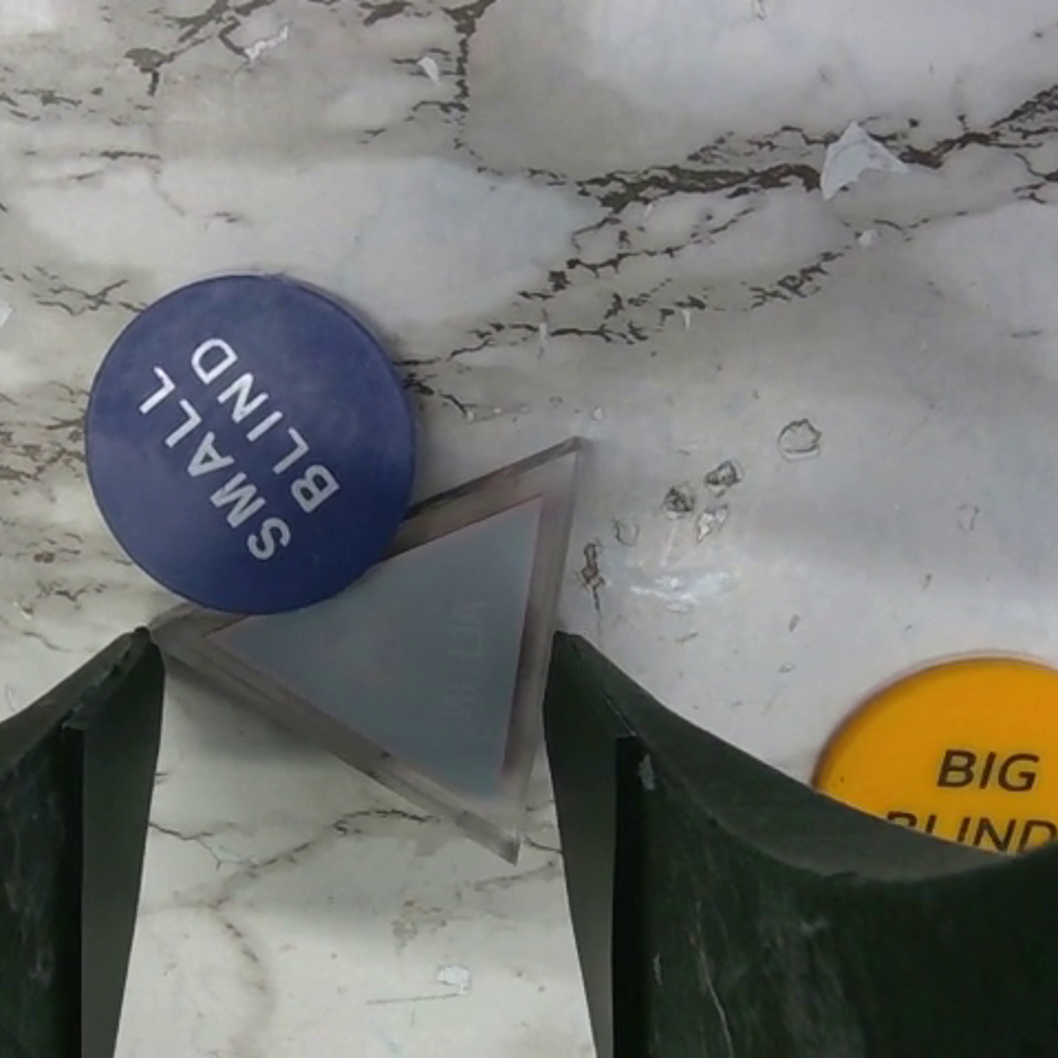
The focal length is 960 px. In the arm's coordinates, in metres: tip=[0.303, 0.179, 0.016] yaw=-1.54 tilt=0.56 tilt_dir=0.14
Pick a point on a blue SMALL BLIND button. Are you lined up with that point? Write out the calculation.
Blue SMALL BLIND button: pixel (250, 428)
Spot straight below the gripper: (363, 651)
Error right in the picture ≈ -0.014 m
Error up in the picture ≈ 0.036 m
Picture right, in the arm's axes = (cos(yaw), sin(yaw)) = (cos(-1.54), sin(-1.54)) = (0.031, -1.000)
Picture up, in the arm's axes = (-sin(yaw), cos(yaw)) = (1.000, 0.031)
Move = error right × picture right + error up × picture up = -0.014 × (0.031, -1.000) + 0.036 × (1.000, 0.031) = (0.036, 0.015) m
Goal = tip + move = (0.303, 0.179) + (0.036, 0.015) = (0.339, 0.194) m
Length of the move = √(0.036² + 0.015²) = 0.039 m
Lined up (within 0.02 m)? 0.039 ≥ 0.02, so no
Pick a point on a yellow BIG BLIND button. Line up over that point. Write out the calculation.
Yellow BIG BLIND button: pixel (984, 754)
Spot straight below the gripper: (363, 651)
Error right in the picture ≈ 0.099 m
Error up in the picture ≈ -0.017 m
Picture right, in the arm's axes = (cos(yaw), sin(yaw)) = (cos(-1.54), sin(-1.54)) = (0.031, -1.000)
Picture up, in the arm's axes = (-sin(yaw), cos(yaw)) = (1.000, 0.031)
Move = error right × picture right + error up × picture up = 0.099 × (0.031, -1.000) + (-0.017) × (1.000, 0.031) = (-0.014, -0.100) m
Goal = tip + move = (0.303, 0.179) + (-0.014, -0.100) = (0.289, 0.079) m
Length of the move = √((-0.014)² + (-0.100)²) = 0.101 m
Lined up to begin with (within 0.02 m)? 0.101 ≥ 0.02, so no
